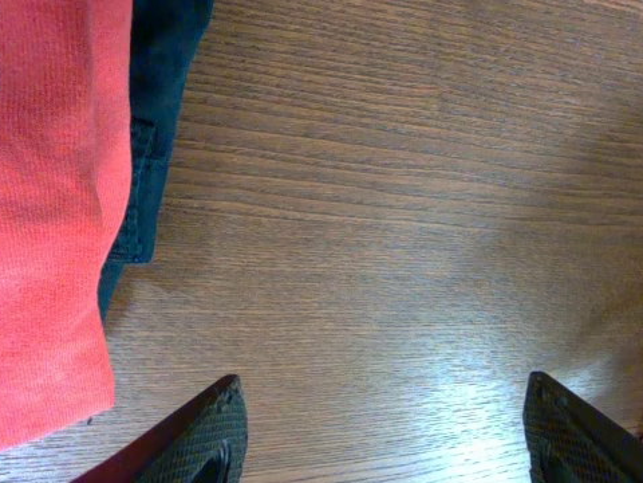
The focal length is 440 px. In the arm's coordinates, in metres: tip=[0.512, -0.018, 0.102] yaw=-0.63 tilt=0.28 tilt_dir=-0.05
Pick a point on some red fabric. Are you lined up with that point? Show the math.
Red fabric: at (43, 129)
Where the gripper would land: (328, 246)
Gap right in the picture ~ -0.066 m
Gap up in the picture ~ 0.056 m
Picture right, in the arm's axes = (cos(yaw), sin(yaw)) = (cos(-0.63), sin(-0.63)) = (0.808, -0.589)
Picture up, in the arm's axes = (-sin(yaw), cos(yaw)) = (0.589, 0.808)
Move = gap right * picture right + gap up * picture up = -0.066 * (0.808, -0.589) + 0.056 * (0.589, 0.808) = (-0.020, 0.084) m
Goal = tip + move = (0.512, -0.018) + (-0.020, 0.084) = (0.492, 0.066) m
Length of the move = sqrt((-0.020)**2 + 0.084**2) = 0.086 m
Lined up (within 0.02 m)? 0.086 >= 0.02, so no
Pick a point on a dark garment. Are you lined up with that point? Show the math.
Dark garment: at (170, 22)
Where the gripper would land: (328, 246)
Gap right in the picture ~ -0.050 m
Gap up in the picture ~ 0.085 m
Picture right, in the arm's axes = (cos(yaw), sin(yaw)) = (cos(-0.63), sin(-0.63)) = (0.808, -0.589)
Picture up, in the arm's axes = (-sin(yaw), cos(yaw)) = (0.589, 0.808)
Move = gap right * picture right + gap up * picture up = -0.050 * (0.808, -0.589) + 0.085 * (0.589, 0.808) = (0.010, 0.098) m
Goal = tip + move = (0.512, -0.018) + (0.010, 0.098) = (0.522, 0.080) m
Length of the move = sqrt(0.010**2 + 0.098**2) = 0.099 m
Lined up (within 0.02 m)? 0.099 >= 0.02, so no
